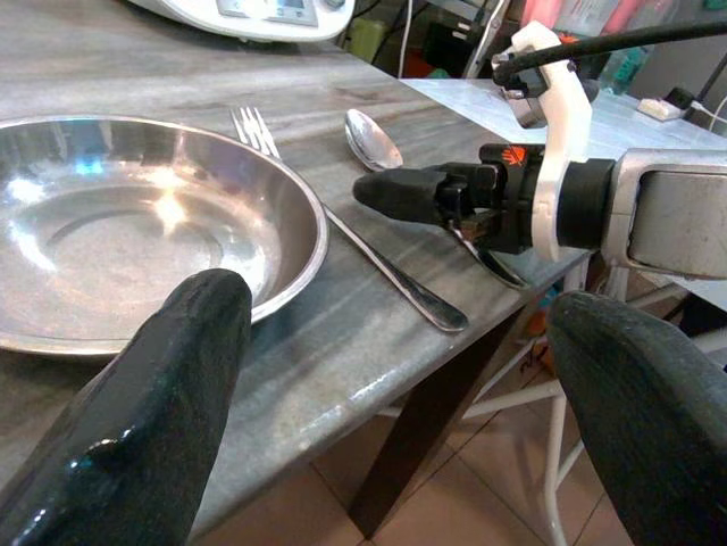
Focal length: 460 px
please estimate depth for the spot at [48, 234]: 0.196 m
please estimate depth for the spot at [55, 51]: 0.352 m
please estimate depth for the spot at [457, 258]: 0.277 m
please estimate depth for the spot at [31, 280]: 0.177 m
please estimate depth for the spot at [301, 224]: 0.220 m
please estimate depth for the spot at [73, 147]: 0.215 m
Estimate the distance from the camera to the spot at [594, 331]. 0.083 m
